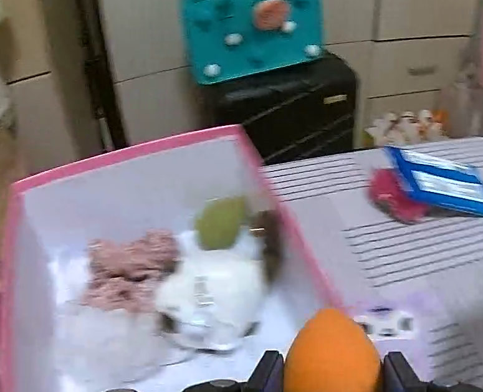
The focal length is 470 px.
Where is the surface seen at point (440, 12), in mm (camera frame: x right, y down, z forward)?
(546, -550, 1189)

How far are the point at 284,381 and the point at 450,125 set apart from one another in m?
1.366

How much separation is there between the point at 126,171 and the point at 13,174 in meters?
0.839

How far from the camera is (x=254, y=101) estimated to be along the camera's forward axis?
989 mm

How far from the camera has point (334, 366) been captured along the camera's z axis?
0.458ft

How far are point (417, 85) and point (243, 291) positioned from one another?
121.7 centimetres

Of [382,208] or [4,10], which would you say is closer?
[382,208]

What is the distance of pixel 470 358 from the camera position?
32.3 cm

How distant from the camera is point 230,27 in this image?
921 millimetres

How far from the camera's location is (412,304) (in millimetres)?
373

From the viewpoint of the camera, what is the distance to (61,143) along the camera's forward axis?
1.285 meters

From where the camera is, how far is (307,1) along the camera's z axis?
92.8 cm

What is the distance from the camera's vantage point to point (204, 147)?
1.341 feet

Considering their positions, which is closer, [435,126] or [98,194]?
[98,194]

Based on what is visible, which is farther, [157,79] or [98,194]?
[157,79]

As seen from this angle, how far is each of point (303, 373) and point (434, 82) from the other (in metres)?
1.404

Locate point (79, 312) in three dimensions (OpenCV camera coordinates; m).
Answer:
(-0.124, 0.082, 0.326)
